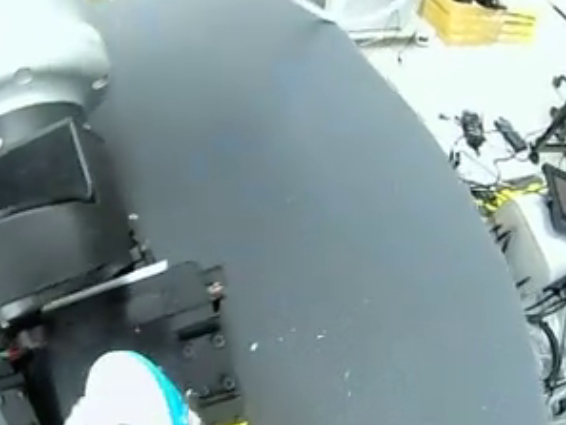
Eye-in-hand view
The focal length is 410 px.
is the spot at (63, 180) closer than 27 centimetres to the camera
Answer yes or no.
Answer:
yes
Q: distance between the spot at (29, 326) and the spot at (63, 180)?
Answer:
Just about 85 millimetres.
